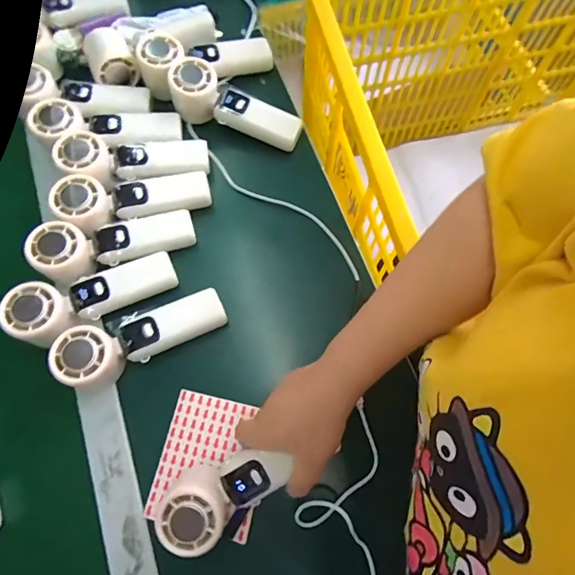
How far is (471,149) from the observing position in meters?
0.853

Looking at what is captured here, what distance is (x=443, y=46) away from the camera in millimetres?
675

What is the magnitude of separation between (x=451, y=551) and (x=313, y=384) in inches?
5.96

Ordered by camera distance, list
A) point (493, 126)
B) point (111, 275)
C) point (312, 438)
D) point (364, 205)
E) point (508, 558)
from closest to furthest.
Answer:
point (508, 558) < point (312, 438) < point (111, 275) < point (364, 205) < point (493, 126)

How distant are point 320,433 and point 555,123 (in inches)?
10.09

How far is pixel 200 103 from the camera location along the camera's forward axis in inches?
19.16

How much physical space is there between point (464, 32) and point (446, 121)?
0.763 ft

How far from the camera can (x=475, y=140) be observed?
2.794 ft

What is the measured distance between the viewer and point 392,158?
86.2 cm

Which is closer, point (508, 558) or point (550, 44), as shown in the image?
point (508, 558)

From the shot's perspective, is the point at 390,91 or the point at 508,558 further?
the point at 390,91

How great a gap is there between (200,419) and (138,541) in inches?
4.75

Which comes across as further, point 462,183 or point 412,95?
point 462,183

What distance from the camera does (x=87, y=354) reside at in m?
0.383

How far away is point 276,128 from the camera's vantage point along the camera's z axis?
1.609ft

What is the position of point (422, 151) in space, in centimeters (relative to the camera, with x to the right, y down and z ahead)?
(28.9, -29.1, 86.9)

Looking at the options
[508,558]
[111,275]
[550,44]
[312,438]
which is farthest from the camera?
[550,44]

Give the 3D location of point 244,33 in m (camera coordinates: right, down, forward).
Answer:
(-0.060, -0.350, 0.560)

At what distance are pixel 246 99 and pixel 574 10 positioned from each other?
24.24 inches

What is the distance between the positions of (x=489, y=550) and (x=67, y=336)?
367 millimetres

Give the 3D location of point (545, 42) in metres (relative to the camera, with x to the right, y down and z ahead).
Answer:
(0.469, -0.444, 0.737)

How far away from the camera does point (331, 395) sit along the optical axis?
322 millimetres

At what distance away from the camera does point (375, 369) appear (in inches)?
12.70
